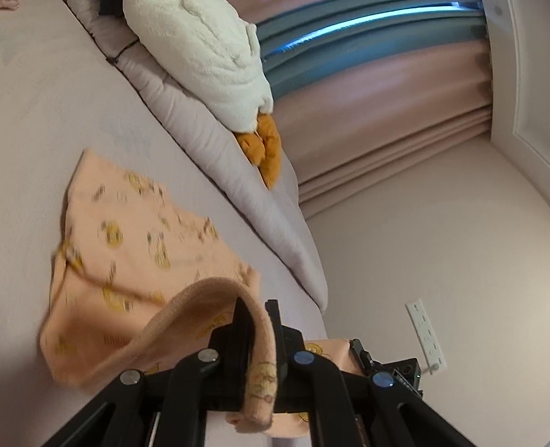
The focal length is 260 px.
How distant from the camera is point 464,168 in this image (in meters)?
1.455

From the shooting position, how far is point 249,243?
614 mm

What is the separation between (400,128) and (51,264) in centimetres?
177.3

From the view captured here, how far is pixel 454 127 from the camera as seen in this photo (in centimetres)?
142.9

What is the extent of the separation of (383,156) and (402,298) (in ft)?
2.950

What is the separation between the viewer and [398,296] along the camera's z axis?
127.6cm

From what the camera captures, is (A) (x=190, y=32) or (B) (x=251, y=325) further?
(A) (x=190, y=32)

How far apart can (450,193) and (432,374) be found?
1147mm

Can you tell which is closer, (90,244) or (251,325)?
(251,325)

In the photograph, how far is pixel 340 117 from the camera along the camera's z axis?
1361 millimetres

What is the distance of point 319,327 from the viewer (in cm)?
88.4

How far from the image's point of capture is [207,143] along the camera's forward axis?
1.624ft

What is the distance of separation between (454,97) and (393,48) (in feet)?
2.125

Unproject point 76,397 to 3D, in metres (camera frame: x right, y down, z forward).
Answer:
(-0.140, 0.120, 0.106)

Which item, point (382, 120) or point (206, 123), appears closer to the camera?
point (206, 123)

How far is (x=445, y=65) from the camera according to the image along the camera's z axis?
1.146 m

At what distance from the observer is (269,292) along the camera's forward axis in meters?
0.586

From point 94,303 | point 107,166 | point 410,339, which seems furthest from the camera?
point 410,339

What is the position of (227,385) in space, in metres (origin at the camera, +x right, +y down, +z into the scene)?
(-0.014, 0.048, 0.064)

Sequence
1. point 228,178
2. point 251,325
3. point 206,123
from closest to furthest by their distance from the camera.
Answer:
point 251,325, point 206,123, point 228,178

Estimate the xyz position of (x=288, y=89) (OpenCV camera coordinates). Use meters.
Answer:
(0.079, -0.701, 1.204)

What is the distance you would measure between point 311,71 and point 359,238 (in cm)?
105.0

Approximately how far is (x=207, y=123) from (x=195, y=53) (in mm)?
161
